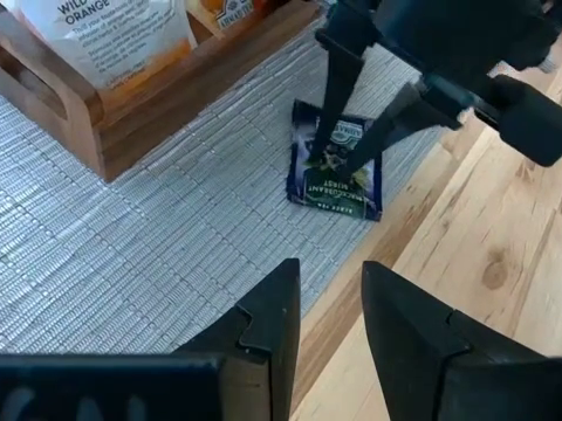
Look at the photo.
How do the brown wooden tray near (149,87) and the spot at pixel (41,16) compare, which is closer to the camera? -> spot at pixel (41,16)
Tell me if the spot at pixel (52,275) is beyond 10 cm from the camera. (yes/no) -> yes
Of the dark tea packet near (335,176) and the white-and-orange packet near (102,33), which sits deeper in the scene? -> dark tea packet
Which object has the greater depth, the grey woven mat near (80,257) or the pale wooden table near (535,269)? -> pale wooden table
The spot at pixel (437,282) vs the spot at pixel (97,301): is the first one nearer the camera? (yes/no) -> no
How far away from the viewer does the spot at pixel (322,303) sit, in centimeters? Leave out the unit. -> 21.1
